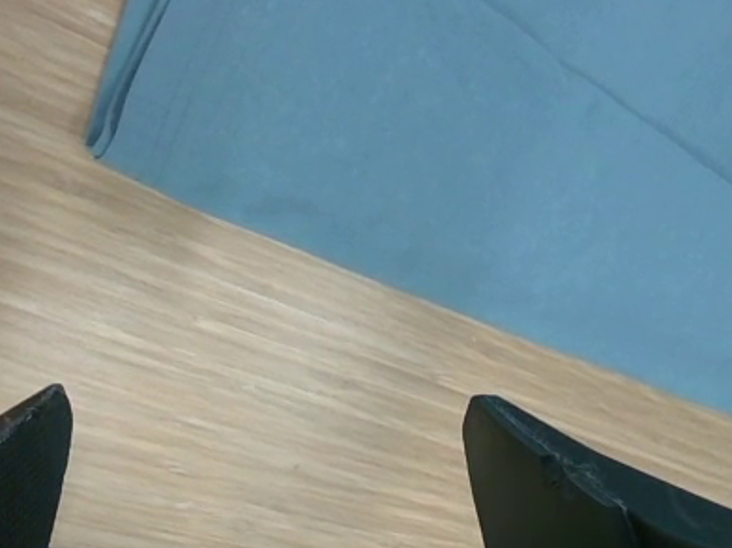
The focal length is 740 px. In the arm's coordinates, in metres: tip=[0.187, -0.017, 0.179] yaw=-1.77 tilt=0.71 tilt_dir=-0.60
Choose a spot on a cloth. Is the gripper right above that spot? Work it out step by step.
Cloth: pixel (570, 101)
Where the gripper would land: (147, 266)
Offset right in the picture ≈ 0.200 m
Offset up in the picture ≈ 0.070 m
Picture right, in the arm's axes = (cos(yaw), sin(yaw)) = (cos(-1.77), sin(-1.77)) = (-0.198, -0.980)
Picture up, in the arm's axes = (-sin(yaw), cos(yaw)) = (0.980, -0.198)
Move = offset right * picture right + offset up * picture up = 0.200 * (-0.198, -0.980) + 0.070 * (0.980, -0.198) = (0.029, -0.210) m
New position = tip + move = (0.187, -0.017) + (0.029, -0.210) = (0.216, -0.227) m
Distance to move = sqrt(0.029^2 + (-0.210)^2) = 0.212 m
Lined up (within 0.02 m)? 0.212 >= 0.02, so no
